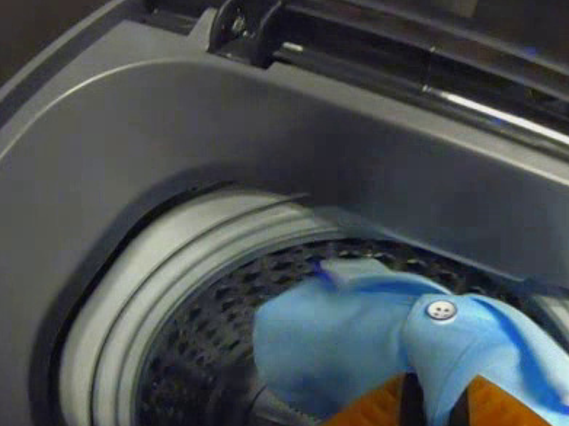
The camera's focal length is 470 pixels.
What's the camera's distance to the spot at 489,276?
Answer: 22 centimetres
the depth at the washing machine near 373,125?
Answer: 19 centimetres
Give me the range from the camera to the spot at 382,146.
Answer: 19 centimetres
